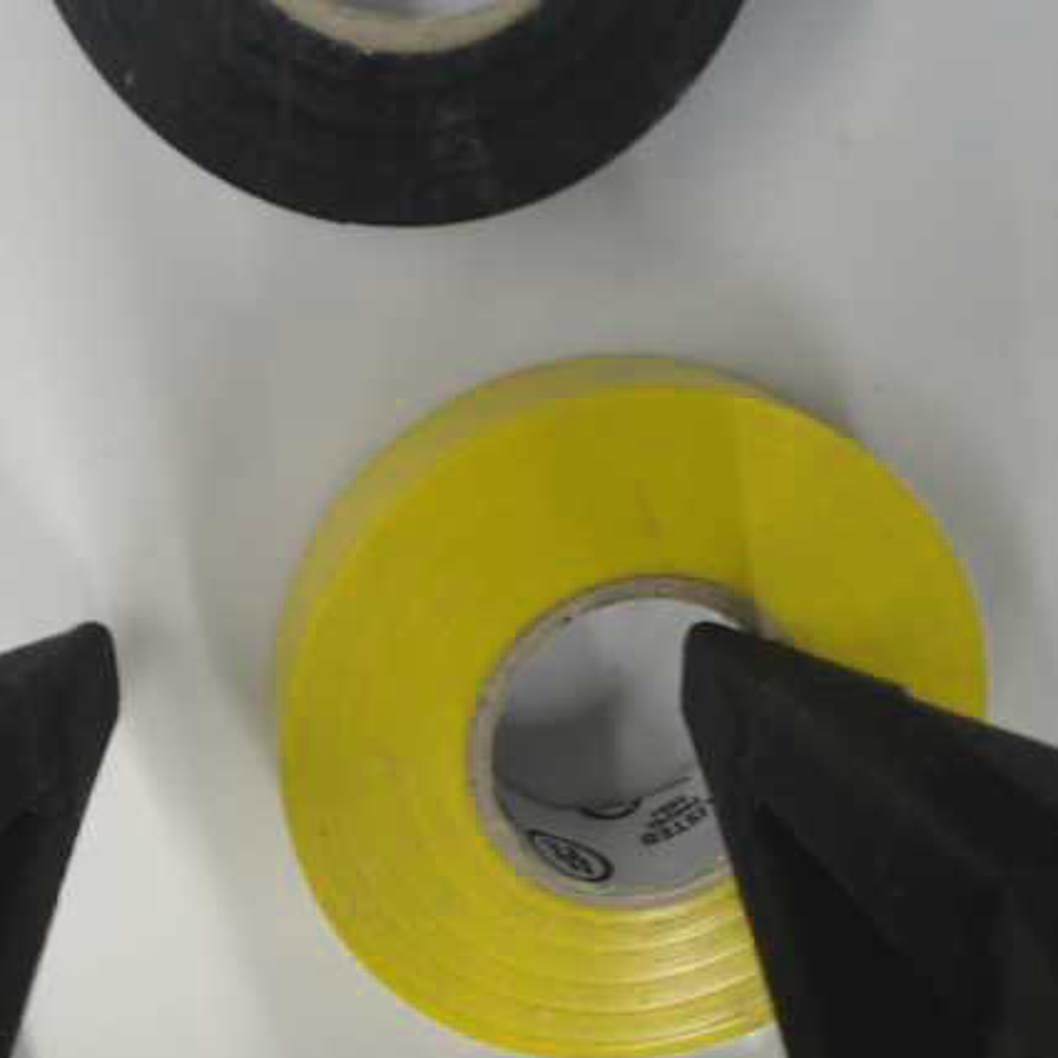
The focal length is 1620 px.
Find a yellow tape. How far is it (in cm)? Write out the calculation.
Location: (389, 775)
Endpoints: (392, 989), (796, 412)
Apparent size = sqrt((796 - 392)^2 + (989 - 412)^2) = 704 px
True size ≈ 7.2 cm
Distance = focal length * true size / apparent size = 1620 * 7.2 / 704 = 16.6 cm
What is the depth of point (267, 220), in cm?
16.1
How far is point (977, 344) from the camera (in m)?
0.173
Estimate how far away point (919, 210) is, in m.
0.168
